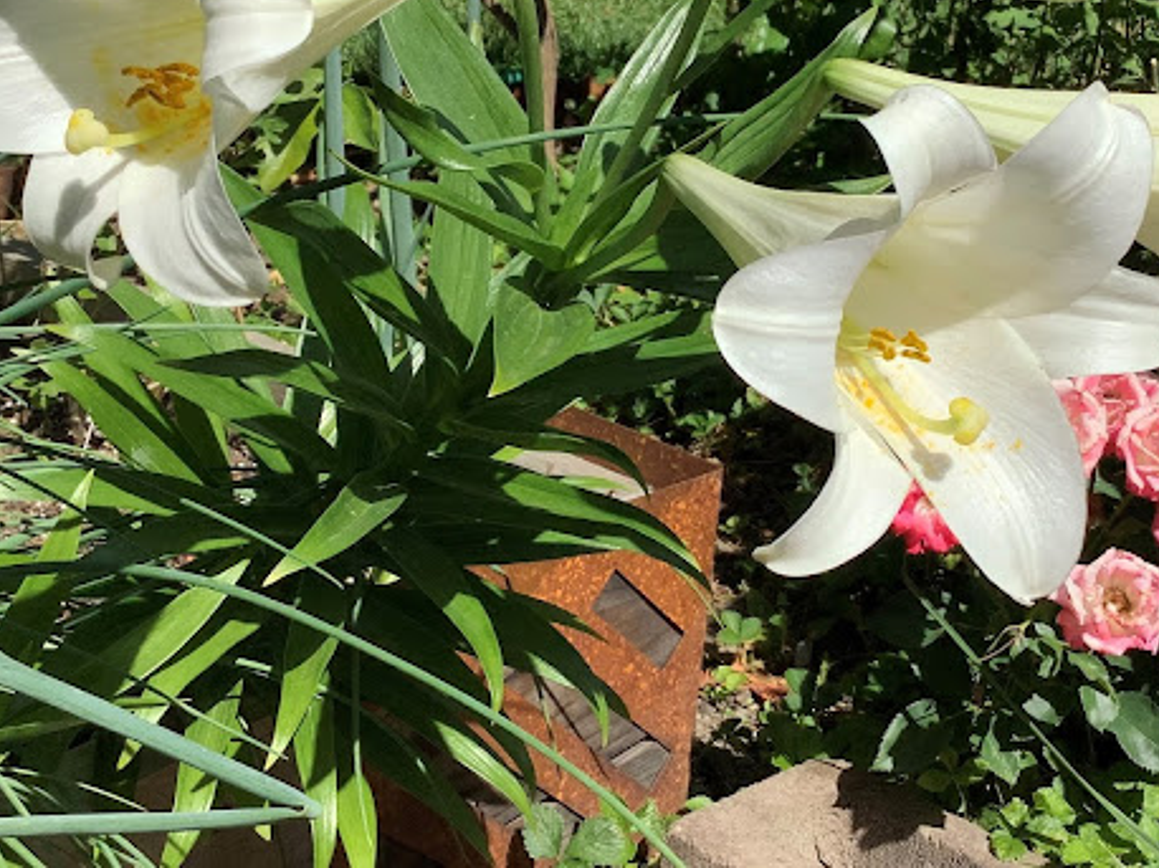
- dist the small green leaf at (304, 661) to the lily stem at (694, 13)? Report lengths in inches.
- roughly 9.6 in
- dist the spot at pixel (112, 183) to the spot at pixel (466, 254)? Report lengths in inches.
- roughly 8.0 in
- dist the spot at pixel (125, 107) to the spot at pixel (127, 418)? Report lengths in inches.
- roughly 7.8 in
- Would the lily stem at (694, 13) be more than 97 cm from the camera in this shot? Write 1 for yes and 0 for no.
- 0
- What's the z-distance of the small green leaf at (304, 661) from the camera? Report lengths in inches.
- roughly 28.8 in
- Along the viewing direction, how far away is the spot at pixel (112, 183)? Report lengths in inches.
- roughly 23.9 in
